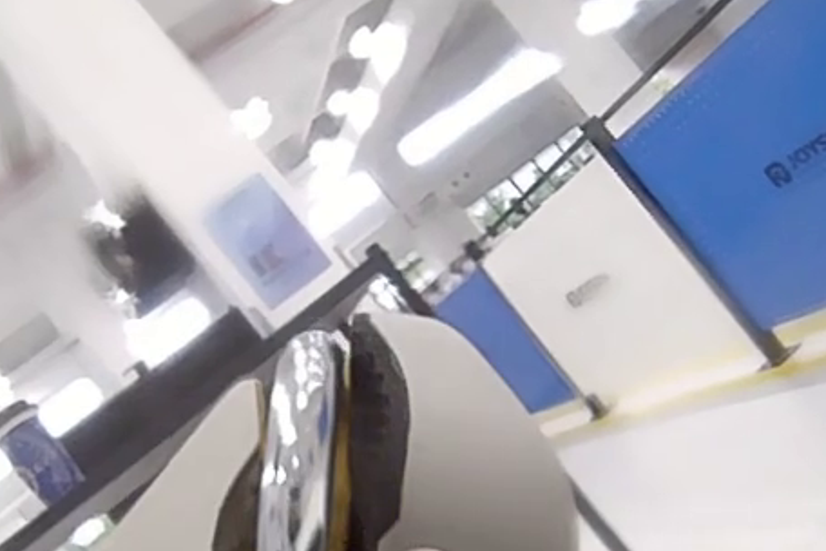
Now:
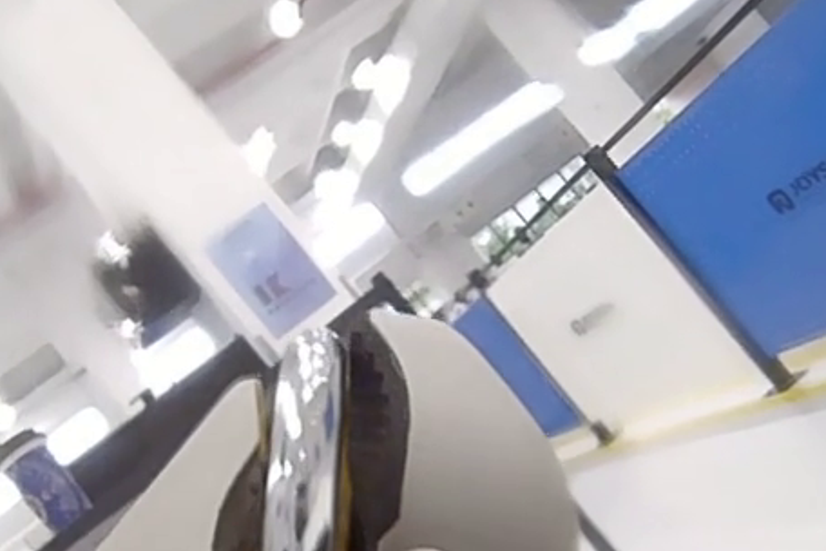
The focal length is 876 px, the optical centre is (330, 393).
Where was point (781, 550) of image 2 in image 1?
[772, 523]
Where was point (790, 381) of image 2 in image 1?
[784, 355]
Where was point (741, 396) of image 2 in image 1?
[736, 370]
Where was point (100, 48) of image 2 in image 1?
[92, 13]
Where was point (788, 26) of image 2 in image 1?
out of view
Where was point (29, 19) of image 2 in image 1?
out of view
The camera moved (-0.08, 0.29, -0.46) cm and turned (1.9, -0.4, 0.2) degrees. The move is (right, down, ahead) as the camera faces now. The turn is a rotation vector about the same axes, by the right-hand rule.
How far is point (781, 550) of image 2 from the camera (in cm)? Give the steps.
Match in image 1: (772, 523)
Lens distortion: small
Corrected for the turn = (772, 523) rotated by (-1.9, 0.4, -0.2) degrees = (783, 552)
Disparity in x = 783 - 781 = 2 px, too small to triangulate
Depth ≈ 237.0 cm
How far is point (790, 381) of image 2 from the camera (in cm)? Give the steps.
Match in image 1: (784, 355)
Lens distortion: small
Corrected for the turn = (784, 355) rotated by (-1.9, 0.4, -0.2) degrees = (791, 382)
Disparity in x = 791 - 790 = 1 px, too small to triangulate
Depth ≈ 326.7 cm
